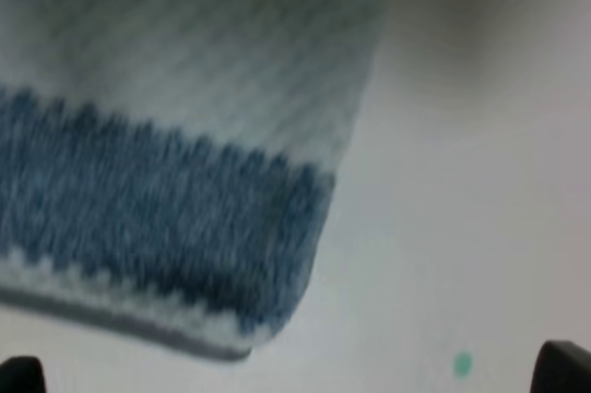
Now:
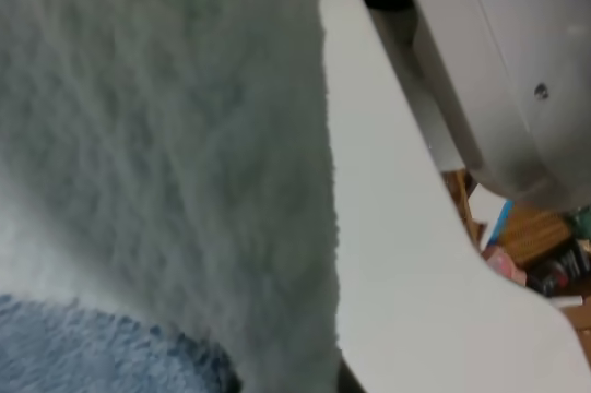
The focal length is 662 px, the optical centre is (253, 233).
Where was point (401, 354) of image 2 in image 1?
out of view
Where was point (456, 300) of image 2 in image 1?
out of view
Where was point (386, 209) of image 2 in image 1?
out of view
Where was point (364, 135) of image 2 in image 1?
out of view
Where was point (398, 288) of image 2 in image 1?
out of view
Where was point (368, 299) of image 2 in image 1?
out of view
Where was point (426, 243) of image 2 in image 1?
out of view
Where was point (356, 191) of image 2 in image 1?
out of view
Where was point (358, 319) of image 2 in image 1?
out of view
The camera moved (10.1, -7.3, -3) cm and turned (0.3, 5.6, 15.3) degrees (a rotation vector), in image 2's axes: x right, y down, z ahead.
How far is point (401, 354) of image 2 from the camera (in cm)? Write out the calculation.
Match in image 1: out of view, so can't triangulate
Estimated depth ≈ 26.3 cm
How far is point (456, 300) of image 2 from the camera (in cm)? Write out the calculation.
Match in image 1: out of view, so can't triangulate
Estimated depth ≈ 26.0 cm
